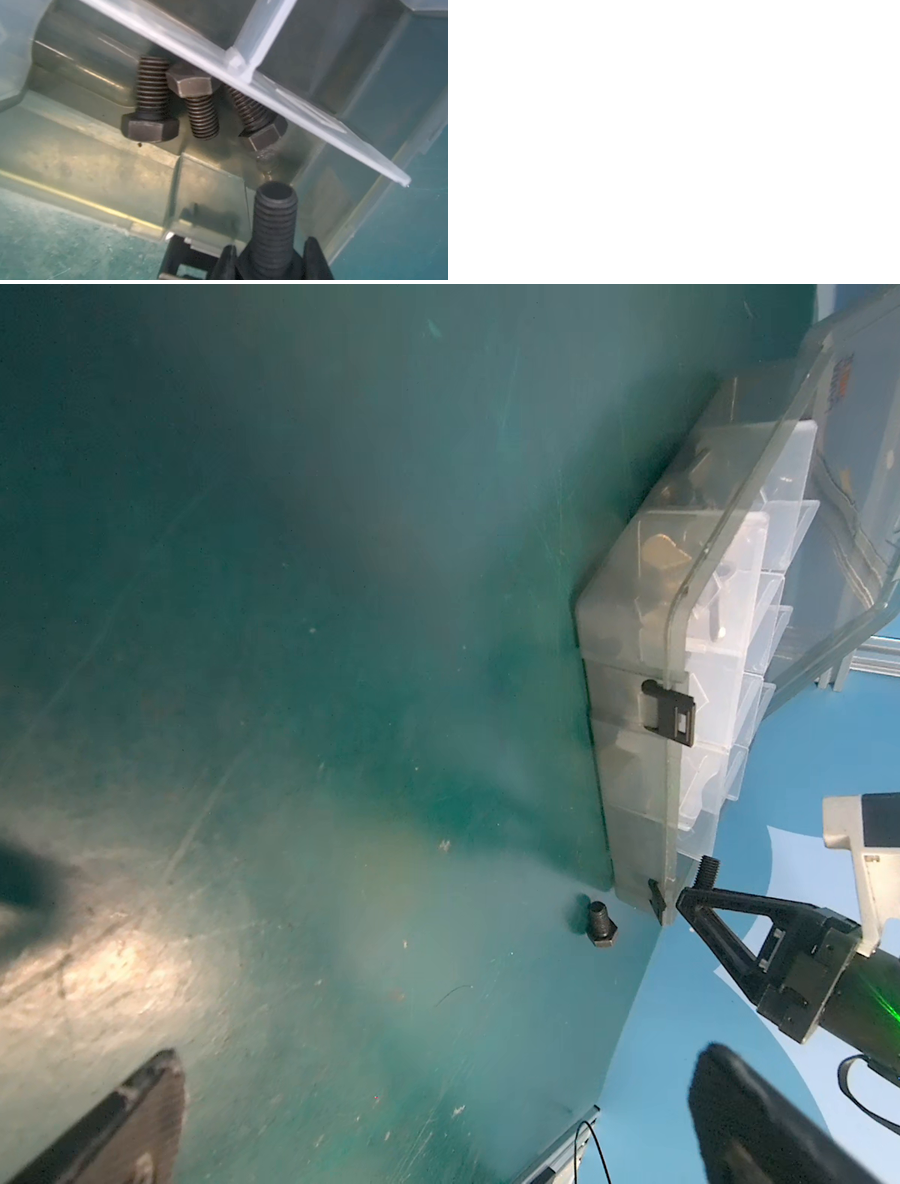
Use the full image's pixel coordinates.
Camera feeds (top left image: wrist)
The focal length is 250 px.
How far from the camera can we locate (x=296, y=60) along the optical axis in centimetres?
12.1

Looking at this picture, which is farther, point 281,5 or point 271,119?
point 271,119

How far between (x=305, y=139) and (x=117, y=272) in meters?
0.137

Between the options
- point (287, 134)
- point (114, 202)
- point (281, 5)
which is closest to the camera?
point (281, 5)

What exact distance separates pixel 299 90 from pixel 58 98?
4.52 inches

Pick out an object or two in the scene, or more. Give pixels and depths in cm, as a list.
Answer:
- black screw (275, 218): 7.4 cm

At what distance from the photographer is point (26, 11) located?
0.355 feet

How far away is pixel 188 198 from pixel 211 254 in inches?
1.00

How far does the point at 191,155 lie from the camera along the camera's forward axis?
0.456 ft

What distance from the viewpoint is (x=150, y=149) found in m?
0.134

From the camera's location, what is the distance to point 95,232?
0.154m

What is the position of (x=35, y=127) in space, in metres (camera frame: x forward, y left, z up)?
(0.112, 0.075, 0.005)

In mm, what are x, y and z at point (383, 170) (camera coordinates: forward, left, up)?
(83, -57, -10)

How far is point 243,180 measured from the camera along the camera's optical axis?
0.482 ft

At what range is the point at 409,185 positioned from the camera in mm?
158

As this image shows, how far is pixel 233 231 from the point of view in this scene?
11.4 cm

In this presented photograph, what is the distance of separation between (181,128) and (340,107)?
0.087m

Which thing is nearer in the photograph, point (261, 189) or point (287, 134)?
point (261, 189)
